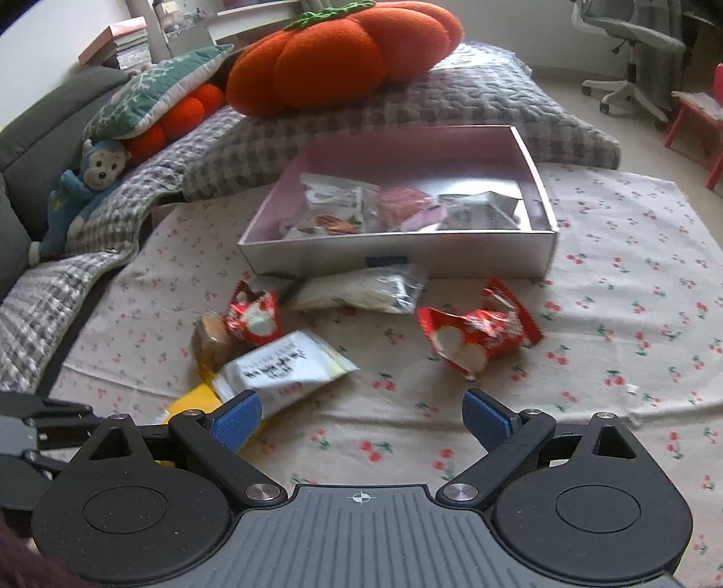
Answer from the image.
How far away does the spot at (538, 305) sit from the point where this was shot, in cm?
21.5 cm

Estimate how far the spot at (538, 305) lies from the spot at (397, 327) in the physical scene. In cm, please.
10.2 cm

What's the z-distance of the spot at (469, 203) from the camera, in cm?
24.2 cm

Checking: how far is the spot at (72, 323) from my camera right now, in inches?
13.4 in

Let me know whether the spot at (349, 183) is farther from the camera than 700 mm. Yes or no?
No

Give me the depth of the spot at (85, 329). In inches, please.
13.7 in

